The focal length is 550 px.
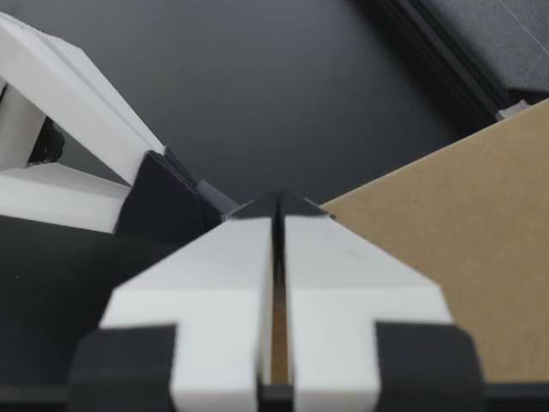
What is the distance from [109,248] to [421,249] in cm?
18.7

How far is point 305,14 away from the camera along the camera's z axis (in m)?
0.361

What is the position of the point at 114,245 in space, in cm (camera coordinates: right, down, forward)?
(-8.2, 1.6, 28.5)

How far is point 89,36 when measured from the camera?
34.1cm

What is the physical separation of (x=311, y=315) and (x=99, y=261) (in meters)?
0.238

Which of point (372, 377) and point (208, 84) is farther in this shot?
point (208, 84)

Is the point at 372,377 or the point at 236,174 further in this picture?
the point at 236,174

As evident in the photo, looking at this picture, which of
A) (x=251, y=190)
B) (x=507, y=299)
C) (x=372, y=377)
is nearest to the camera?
(x=372, y=377)

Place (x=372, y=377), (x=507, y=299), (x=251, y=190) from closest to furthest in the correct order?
(x=372, y=377)
(x=507, y=299)
(x=251, y=190)

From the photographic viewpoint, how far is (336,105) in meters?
0.333

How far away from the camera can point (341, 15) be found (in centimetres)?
36.3

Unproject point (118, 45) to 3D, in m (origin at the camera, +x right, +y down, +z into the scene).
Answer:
(-0.095, -0.105, 0.340)

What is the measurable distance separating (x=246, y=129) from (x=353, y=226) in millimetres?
186

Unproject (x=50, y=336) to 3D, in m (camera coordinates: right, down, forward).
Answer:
(-0.108, 0.059, 0.265)

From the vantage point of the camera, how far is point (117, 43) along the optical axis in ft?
1.116

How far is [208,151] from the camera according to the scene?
0.313 metres

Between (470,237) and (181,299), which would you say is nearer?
(181,299)

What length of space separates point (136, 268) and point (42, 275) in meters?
0.047

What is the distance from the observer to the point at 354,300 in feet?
0.213

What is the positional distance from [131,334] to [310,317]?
2.0 centimetres

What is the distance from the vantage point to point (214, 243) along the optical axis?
8.8 centimetres

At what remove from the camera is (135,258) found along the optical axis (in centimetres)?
28.2

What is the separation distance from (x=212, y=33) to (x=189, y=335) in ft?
1.041
